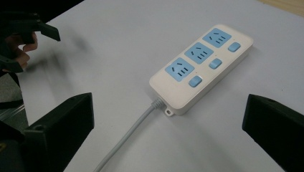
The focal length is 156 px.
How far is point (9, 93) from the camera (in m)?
1.34
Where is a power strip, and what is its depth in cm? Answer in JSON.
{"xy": [201, 67], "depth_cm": 23.3}
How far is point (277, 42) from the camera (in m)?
0.26
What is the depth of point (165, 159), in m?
0.21
